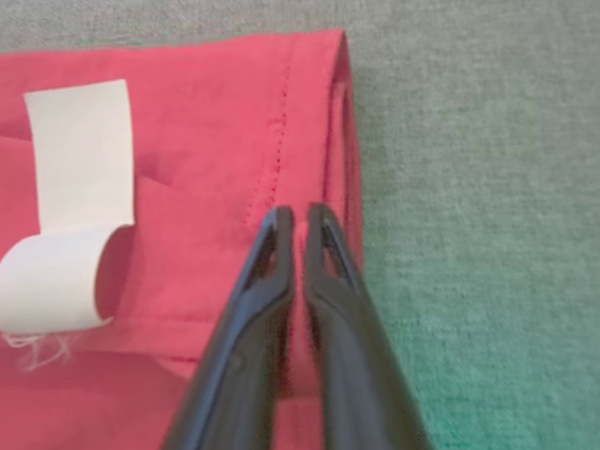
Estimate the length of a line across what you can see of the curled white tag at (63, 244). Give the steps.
Physical span: about 6.0 cm
Endpoints: (47, 333), (93, 83)
Apparent span = sqrt((93 - 47)^2 + (333 - 83)^2) = 254 px
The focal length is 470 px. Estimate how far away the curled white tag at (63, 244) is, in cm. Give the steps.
Depth = focal length * physical span / apparent span = 470 * 6.0 / 254 = 11.1 cm
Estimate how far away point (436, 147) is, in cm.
12.9
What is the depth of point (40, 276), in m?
0.099
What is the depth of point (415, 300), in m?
0.119
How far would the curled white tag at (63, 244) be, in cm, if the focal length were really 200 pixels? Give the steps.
Depth = focal length * physical span / apparent span = 200 * 6.0 / 254 = 4.7 cm
